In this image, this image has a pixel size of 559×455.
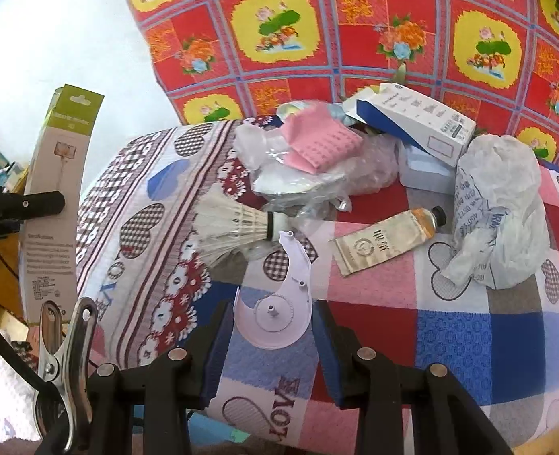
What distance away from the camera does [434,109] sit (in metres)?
0.218

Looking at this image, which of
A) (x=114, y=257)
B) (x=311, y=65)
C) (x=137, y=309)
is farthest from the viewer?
(x=311, y=65)

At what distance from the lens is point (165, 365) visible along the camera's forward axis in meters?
0.071

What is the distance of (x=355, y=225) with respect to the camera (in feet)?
0.745

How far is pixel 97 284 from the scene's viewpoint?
0.245 m

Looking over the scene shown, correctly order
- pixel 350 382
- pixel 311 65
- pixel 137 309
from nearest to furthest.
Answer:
pixel 350 382 < pixel 137 309 < pixel 311 65

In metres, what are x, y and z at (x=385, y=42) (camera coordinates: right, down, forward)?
(0.137, -0.242, 0.235)

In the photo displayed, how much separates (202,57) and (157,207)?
0.241 metres

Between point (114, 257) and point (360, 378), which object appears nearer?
point (360, 378)

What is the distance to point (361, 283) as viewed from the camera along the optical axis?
0.632ft

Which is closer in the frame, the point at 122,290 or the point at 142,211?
the point at 122,290

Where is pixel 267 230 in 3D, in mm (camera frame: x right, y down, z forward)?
(-10, 3, 214)

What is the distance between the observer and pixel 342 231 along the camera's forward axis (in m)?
0.226

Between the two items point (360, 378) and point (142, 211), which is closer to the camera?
point (360, 378)

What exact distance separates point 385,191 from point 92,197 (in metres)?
0.489

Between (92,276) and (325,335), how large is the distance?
1.012 ft

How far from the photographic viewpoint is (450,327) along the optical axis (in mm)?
151

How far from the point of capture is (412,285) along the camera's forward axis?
18.1cm

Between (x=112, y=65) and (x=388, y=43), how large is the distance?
48.4 centimetres

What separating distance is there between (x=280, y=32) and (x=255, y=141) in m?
0.175

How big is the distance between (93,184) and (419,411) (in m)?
0.578

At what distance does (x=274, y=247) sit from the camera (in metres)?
0.229

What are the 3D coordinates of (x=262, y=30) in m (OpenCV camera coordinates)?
(-0.021, -0.270, 0.261)
